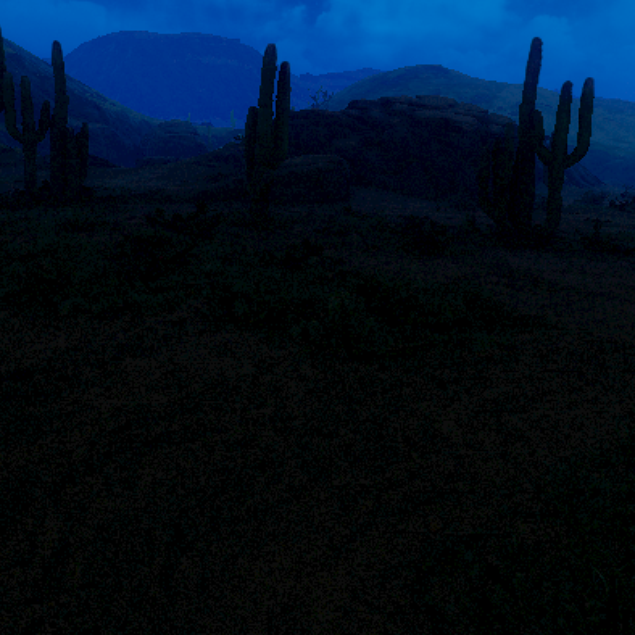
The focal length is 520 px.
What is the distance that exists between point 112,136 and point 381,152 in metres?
31.5

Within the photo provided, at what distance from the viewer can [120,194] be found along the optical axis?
46.1 feet

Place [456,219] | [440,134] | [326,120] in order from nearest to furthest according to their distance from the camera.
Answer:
[456,219] < [440,134] < [326,120]

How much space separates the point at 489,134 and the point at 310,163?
8.38 meters

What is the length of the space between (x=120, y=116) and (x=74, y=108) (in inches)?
250

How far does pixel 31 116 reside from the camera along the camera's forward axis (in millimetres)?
11926

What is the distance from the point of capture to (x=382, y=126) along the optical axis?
22.6m

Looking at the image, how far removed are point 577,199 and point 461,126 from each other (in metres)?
9.63

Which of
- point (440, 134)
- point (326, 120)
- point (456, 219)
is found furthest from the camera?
point (326, 120)

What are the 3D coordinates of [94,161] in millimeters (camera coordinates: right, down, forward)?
(-11441, -7960, 25759)

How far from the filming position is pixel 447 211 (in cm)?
1545

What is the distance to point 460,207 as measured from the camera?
17.4 metres

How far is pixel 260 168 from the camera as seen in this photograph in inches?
393

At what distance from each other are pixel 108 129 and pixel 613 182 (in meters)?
52.6

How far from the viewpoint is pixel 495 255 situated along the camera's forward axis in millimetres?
8536

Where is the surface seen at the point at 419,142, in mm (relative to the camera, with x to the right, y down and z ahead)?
(4363, -7421, 21236)

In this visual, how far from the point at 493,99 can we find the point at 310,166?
68.8 m

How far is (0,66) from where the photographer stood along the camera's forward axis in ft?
41.5

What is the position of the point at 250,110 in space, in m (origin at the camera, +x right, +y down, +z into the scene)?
(-1.36, -4.22, 10.14)

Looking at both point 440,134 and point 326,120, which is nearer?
point 440,134

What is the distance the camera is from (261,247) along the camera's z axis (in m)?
7.95

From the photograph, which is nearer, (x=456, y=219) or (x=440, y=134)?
(x=456, y=219)
